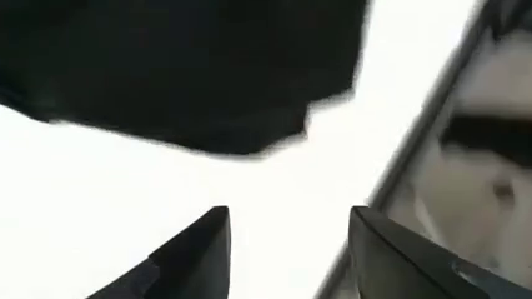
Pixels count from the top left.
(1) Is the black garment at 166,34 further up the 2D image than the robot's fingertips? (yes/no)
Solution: yes
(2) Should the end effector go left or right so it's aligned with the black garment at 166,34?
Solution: left
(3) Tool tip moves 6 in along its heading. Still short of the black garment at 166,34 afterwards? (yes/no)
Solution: no
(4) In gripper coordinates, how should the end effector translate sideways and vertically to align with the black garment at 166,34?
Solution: left: 1.7 in / up: 1.8 in
